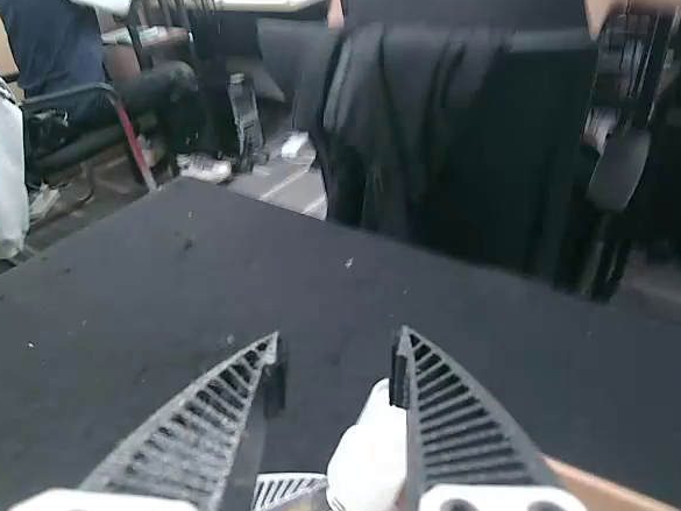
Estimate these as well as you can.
distance camera the spot at pixel (x=233, y=22)
Report lengths in m.
2.16

distance camera the spot at pixel (x=5, y=324)
Report lengths in m.
0.50

distance camera the spot at pixel (x=76, y=183)
Report lengths in m.
2.32

distance camera the spot at pixel (x=2, y=133)
Report lengths in m.
1.48

distance camera the spot at pixel (x=82, y=73)
Report lengths in m.
1.89

distance camera the spot at pixel (x=309, y=99)
Report lengths in m.
0.70

How far does the camera sit from the spot at pixel (x=93, y=146)? Report lengths in m.
1.93

